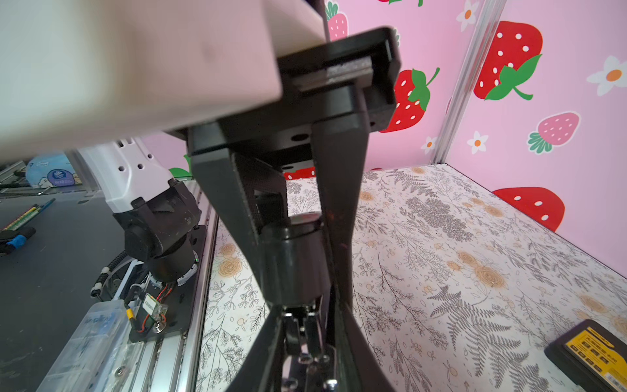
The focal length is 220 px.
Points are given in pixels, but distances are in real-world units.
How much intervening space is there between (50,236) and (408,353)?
660mm

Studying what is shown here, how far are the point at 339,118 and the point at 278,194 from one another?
6.5cm

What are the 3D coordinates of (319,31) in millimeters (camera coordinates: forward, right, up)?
(77, 3, 53)

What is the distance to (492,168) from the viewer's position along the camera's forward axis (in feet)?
2.049

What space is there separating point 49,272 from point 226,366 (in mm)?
351

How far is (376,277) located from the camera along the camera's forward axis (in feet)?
1.235

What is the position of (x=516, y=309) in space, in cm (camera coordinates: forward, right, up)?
(33.6, 31.8, -17.2)

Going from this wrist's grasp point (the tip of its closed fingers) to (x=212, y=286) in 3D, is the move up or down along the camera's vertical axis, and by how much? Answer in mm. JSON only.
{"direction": "down", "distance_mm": 94}

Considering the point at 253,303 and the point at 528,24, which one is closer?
the point at 253,303

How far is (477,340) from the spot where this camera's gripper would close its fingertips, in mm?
340

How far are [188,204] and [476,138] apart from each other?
0.780 meters

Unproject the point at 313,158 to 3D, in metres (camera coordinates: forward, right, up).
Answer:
(0.080, 0.001, 0.011)

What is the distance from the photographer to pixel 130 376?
0.841ft

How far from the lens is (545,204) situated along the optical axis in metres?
0.518

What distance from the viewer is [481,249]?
0.433m

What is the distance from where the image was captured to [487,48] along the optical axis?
23.84 inches

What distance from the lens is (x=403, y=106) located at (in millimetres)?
666

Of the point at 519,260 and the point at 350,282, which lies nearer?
the point at 350,282

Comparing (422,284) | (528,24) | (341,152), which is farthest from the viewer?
(528,24)

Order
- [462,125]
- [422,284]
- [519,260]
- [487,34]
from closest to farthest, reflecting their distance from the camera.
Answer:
[422,284] < [519,260] < [487,34] < [462,125]

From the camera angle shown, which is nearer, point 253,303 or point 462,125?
point 253,303

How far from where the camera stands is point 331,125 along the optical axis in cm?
7.6

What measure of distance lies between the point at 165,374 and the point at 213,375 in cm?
5.5

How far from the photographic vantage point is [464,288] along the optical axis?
1.190ft

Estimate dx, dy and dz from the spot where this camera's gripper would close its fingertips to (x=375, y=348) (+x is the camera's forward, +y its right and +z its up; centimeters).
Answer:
(19.4, 8.8, -14.4)

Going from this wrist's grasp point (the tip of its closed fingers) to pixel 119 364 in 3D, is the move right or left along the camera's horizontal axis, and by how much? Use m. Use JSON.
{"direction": "left", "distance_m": 0.227}

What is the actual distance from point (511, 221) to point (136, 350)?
729 millimetres
